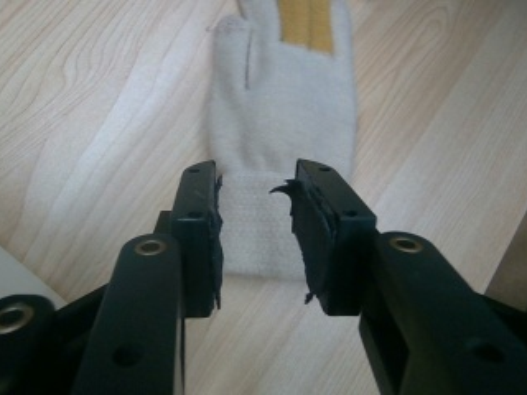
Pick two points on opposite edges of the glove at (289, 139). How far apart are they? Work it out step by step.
Actual span ≈ 8.7 cm
Edges: (209, 139), (353, 139)
Span in pixels = 353 − 209 = 144 px
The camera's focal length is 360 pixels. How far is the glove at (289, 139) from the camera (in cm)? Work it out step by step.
Distance from the camera = focal length × actual span / span in pixels = 360 × 8.7 / 144 = 21.7 cm
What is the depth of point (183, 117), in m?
0.217
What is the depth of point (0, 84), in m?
0.209
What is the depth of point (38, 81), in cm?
21.1
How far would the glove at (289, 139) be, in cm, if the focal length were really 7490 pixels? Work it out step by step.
Distance from the camera = focal length × actual span / span in pixels = 7490 × 8.7 / 144 = 452.5 cm
